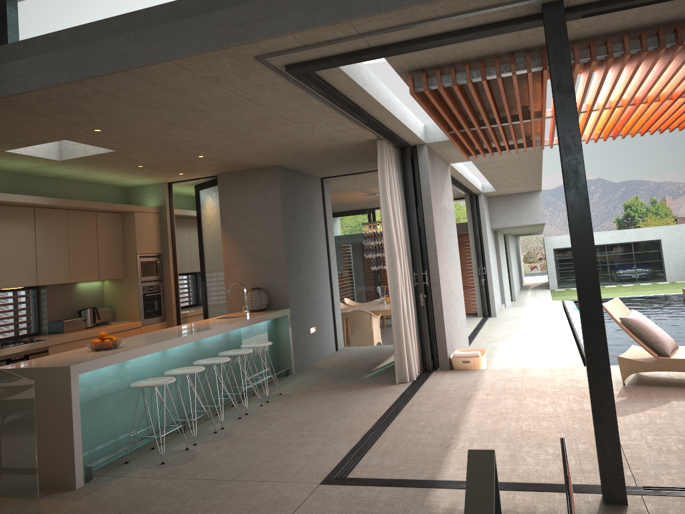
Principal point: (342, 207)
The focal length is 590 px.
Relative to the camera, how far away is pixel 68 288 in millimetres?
8012

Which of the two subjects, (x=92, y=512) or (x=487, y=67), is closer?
(x=92, y=512)

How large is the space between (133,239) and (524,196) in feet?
38.0

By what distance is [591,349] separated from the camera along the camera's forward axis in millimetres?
3415

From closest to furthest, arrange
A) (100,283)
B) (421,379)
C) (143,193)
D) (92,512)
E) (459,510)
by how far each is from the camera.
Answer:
(459,510), (92,512), (421,379), (100,283), (143,193)

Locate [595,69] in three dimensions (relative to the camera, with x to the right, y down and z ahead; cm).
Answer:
(220, -120, 514)

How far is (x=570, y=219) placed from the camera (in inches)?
137

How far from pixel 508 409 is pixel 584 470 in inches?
64.2

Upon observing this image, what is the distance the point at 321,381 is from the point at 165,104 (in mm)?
4164

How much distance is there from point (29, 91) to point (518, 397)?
5161 mm

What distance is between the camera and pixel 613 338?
10.6 m

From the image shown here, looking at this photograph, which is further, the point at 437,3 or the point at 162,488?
the point at 162,488

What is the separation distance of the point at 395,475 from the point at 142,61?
3355 millimetres

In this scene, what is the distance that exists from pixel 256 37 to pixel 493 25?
1535 millimetres

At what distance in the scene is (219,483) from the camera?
4.23 meters

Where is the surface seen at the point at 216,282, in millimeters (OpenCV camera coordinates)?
(-1960, 1161, 9191)

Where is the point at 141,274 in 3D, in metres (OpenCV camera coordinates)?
(-2.91, 0.97, 8.55)

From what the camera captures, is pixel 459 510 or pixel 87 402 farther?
pixel 87 402

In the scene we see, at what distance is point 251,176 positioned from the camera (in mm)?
8659

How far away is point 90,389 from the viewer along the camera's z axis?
484 cm

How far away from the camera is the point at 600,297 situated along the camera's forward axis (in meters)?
3.42

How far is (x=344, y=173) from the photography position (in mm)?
9961

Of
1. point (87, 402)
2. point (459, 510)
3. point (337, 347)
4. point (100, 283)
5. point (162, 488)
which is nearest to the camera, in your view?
point (459, 510)
